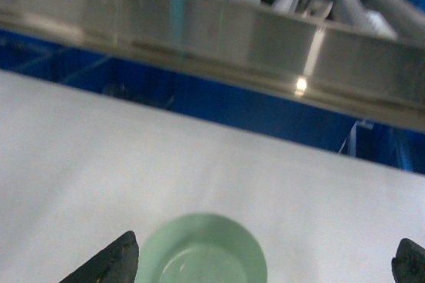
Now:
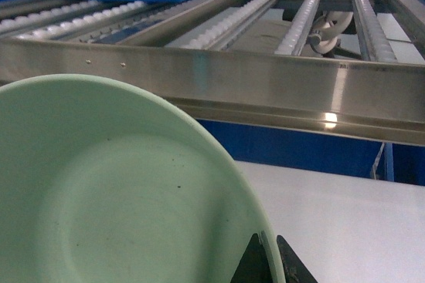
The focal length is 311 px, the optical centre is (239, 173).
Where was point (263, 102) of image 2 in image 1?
[242, 60]
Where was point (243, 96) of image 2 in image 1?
[221, 49]
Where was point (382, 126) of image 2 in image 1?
[360, 101]
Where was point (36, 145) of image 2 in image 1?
out of view
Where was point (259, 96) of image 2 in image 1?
[238, 51]
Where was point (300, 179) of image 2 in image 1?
[270, 149]
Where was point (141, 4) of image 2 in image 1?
out of view
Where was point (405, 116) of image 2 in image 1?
[383, 93]
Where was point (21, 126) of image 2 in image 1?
out of view
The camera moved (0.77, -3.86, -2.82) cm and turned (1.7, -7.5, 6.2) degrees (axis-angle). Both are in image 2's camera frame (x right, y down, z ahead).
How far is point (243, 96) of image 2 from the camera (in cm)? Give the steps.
Same point in image 1: (221, 49)
Lens distortion: small
Corrected for the turn = (221, 49) rotated by (-1.7, 7.5, -6.2) degrees = (249, 60)
Shift in y = 60 - 96 = -36 px
Pixels from centre = 60 - 173 = -113 px
Depth = (focal length · move down - pixels from centre · move ahead) / shift = (311 · (-3.86) - (-113) · (-2.82)) / (-36) = (-1200.46 - 318.66) / (-36) = -1519.12 / (-36) = 42.2 cm
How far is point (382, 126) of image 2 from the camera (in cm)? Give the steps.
Same point in image 1: (360, 101)
Lens distortion: small
Corrected for the turn = (360, 101) rotated by (-1.7, 7.5, -6.2) degrees = (400, 91)
Shift in y = 91 - 126 = -35 px
Pixels from centre = 91 - 173 = -82 px
Depth = (focal length · move down - pixels from centre · move ahead) / shift = (311 · (-3.86) - (-82) · (-2.82)) / (-35) = (-1200.46 - 231.24) / (-35) = -1431.7 / (-35) = 40.9 cm
